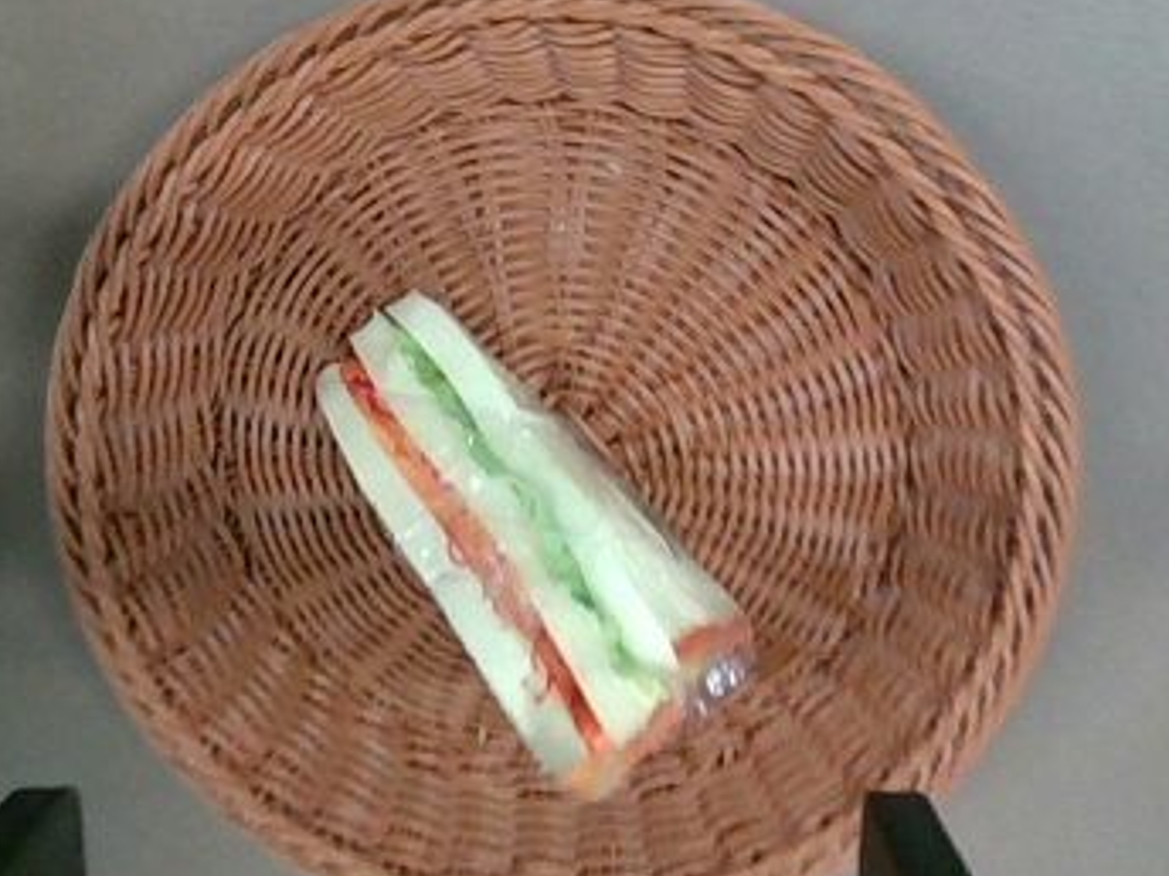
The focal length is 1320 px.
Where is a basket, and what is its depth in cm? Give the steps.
Location: (694, 215)
Edges: (49, 453), (1075, 453)
Size in pixels = 1075 - 49 = 1026 px
True size ≈ 28.9 cm
Depth = focal length × true size / size in pixels = 1320 × 28.9 / 1026 = 37.2 cm
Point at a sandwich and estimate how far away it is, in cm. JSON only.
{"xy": [606, 640], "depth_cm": 32.0}
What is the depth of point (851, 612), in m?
0.423
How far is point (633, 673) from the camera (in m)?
0.316
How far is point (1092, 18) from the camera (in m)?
0.386
